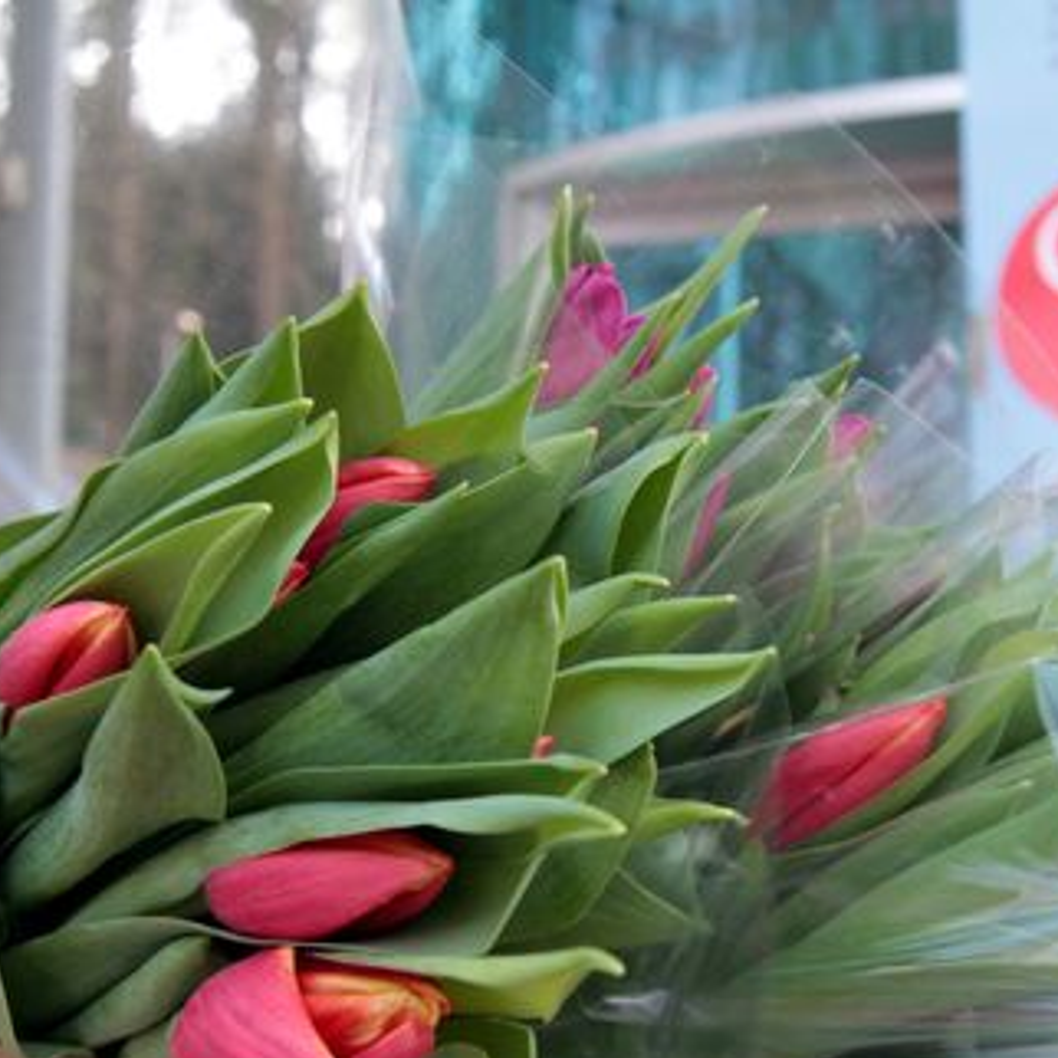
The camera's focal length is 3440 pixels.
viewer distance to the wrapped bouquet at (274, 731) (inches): 25.7
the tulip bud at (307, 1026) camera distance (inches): 23.4
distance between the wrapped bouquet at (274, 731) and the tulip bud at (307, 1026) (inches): 3.0
